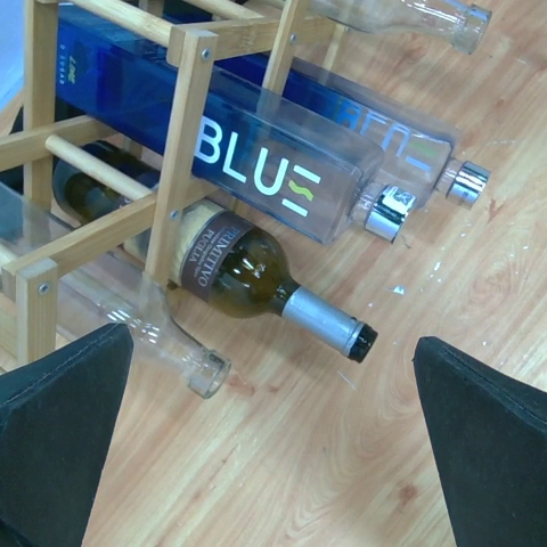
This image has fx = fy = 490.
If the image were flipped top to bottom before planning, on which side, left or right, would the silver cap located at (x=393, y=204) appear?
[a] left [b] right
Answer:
b
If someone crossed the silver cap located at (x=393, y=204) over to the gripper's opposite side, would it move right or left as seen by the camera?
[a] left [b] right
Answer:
a
